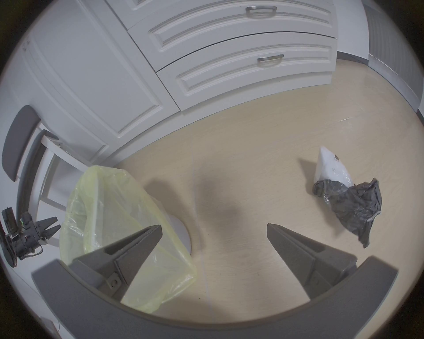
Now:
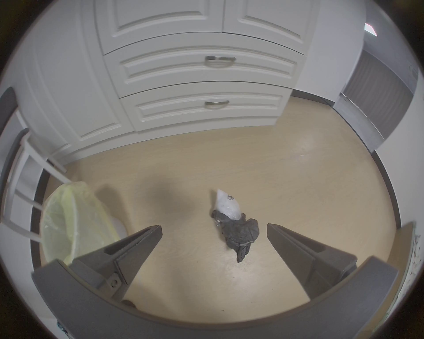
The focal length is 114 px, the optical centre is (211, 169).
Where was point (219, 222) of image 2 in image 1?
[328, 196]
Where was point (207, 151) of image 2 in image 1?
[274, 116]
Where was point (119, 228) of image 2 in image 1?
[178, 228]
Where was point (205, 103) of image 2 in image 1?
[258, 60]
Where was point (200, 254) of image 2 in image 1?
hidden
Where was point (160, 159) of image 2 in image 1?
[218, 135]
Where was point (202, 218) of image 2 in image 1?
[297, 198]
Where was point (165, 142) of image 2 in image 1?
[218, 117]
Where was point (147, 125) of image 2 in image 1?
[194, 100]
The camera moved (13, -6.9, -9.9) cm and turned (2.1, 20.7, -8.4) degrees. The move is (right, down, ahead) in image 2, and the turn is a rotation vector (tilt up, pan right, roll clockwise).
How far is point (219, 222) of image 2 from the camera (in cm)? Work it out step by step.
In image 1: (328, 196)
Lens distortion: too large to triangulate
Estimated depth ≈ 33.8 cm
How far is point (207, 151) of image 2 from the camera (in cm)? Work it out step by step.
In image 1: (274, 116)
Lens distortion: too large to triangulate
Estimated depth ≈ 52.9 cm
